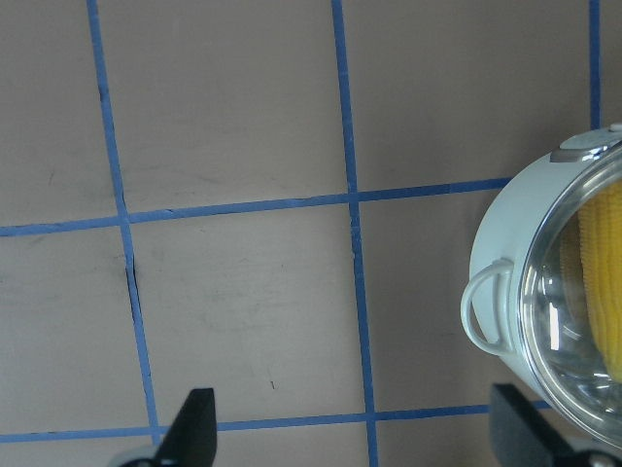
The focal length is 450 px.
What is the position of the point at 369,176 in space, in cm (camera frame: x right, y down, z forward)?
(5.5, -5.6, 45.2)

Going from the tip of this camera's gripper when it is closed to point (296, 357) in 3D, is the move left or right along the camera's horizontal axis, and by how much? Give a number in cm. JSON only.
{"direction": "left", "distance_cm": 3.2}

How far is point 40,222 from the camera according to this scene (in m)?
0.475

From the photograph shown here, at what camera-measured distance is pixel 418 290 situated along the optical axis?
0.466 meters

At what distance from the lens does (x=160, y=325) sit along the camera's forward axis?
1.590 feet

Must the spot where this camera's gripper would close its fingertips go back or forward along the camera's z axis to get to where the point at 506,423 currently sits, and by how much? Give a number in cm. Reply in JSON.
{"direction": "back", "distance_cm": 2.9}

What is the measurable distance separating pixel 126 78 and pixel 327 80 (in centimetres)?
20.1

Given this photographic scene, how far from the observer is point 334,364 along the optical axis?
481 mm

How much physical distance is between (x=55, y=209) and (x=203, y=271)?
0.553 ft

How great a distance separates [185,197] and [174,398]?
0.727 feet

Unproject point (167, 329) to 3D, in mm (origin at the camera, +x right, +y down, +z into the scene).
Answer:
(-159, 104, 485)

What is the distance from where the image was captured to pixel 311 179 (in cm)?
45.5

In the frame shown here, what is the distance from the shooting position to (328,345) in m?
0.479

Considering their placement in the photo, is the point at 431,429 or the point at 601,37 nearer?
the point at 601,37

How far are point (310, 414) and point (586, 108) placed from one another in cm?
42.0

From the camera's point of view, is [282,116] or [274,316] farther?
[274,316]

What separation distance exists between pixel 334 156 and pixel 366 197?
0.172ft

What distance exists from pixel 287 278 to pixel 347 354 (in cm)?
10.4

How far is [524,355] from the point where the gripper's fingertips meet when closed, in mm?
220

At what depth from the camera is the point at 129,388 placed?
1.629 feet

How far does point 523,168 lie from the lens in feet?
1.456

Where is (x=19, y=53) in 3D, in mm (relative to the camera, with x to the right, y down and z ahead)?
(-299, -182, 452)

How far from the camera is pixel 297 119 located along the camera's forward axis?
1.470 ft

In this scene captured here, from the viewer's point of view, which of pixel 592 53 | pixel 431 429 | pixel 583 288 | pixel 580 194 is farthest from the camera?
pixel 431 429

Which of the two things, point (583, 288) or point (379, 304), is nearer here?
point (583, 288)

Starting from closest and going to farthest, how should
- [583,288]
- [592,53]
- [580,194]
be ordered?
1. [580,194]
2. [583,288]
3. [592,53]

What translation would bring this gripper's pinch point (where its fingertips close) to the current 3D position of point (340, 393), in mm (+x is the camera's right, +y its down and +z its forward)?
(16, 115, 325)
